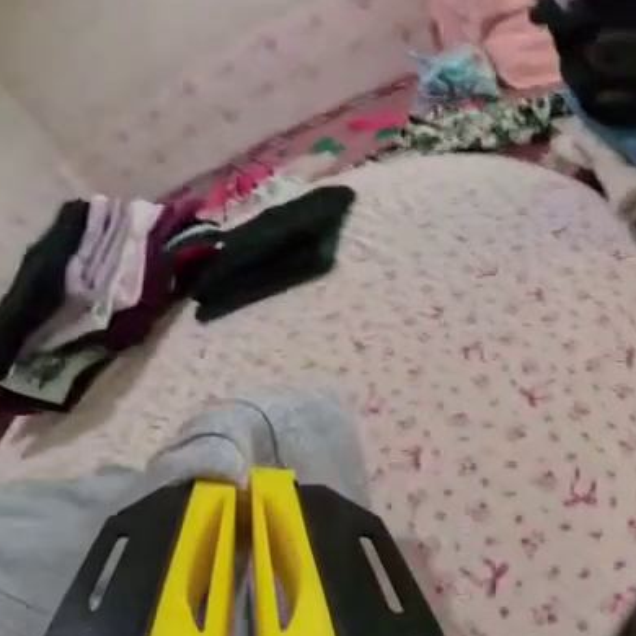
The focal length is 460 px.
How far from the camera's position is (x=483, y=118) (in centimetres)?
127.7

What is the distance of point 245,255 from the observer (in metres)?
0.84

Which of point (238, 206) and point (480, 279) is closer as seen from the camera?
point (480, 279)

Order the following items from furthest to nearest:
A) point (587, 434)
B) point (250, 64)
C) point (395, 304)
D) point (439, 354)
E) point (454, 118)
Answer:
point (250, 64) > point (454, 118) > point (395, 304) > point (439, 354) > point (587, 434)

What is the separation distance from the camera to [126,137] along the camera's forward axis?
10.034ft

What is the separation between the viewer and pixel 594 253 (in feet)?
1.75

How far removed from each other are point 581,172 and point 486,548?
669mm

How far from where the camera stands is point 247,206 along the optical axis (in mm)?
1522

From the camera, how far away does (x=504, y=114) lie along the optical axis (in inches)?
49.50

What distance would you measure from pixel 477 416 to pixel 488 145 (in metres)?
0.91

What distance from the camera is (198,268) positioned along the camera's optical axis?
1.01m

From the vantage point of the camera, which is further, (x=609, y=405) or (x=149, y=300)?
(x=149, y=300)

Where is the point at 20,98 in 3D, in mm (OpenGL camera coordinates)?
(-2051, 1815, -2880)

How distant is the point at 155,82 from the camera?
2.83 m

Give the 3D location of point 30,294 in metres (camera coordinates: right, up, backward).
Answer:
(-0.526, 0.076, -0.759)

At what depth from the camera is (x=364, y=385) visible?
1.680ft

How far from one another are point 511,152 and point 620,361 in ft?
2.70

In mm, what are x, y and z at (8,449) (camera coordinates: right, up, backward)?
(-745, -274, -902)

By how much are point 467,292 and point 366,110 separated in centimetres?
201.2

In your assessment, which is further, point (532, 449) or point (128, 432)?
point (128, 432)

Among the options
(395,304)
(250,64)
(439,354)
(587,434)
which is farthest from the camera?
(250,64)

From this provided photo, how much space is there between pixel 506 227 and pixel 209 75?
2.71m

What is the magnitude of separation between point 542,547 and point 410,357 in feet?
0.87
